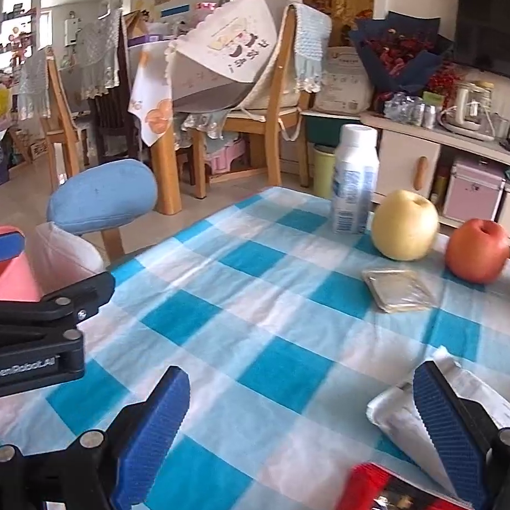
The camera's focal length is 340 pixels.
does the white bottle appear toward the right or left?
right
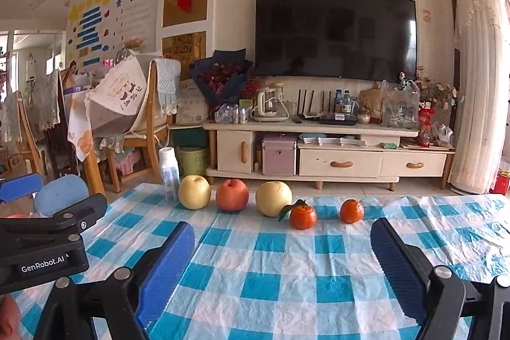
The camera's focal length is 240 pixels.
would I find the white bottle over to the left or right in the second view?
left
